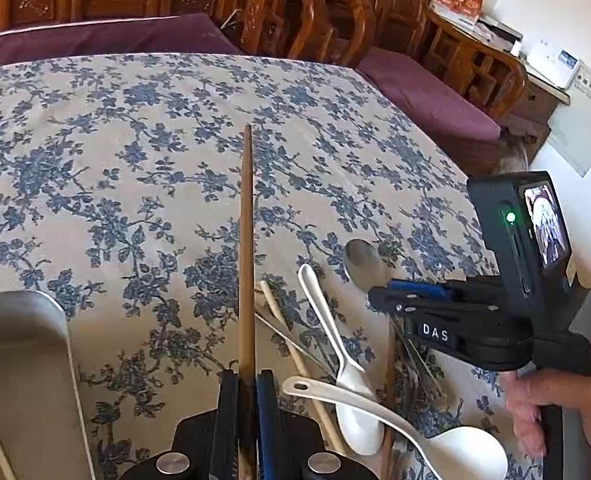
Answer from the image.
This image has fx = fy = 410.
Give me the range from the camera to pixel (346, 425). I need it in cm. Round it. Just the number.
24
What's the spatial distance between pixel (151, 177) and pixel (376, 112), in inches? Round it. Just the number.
16
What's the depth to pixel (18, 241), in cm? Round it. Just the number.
27
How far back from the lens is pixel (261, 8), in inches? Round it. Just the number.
36
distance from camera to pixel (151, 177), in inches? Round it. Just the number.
14
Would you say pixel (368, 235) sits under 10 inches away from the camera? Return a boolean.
false
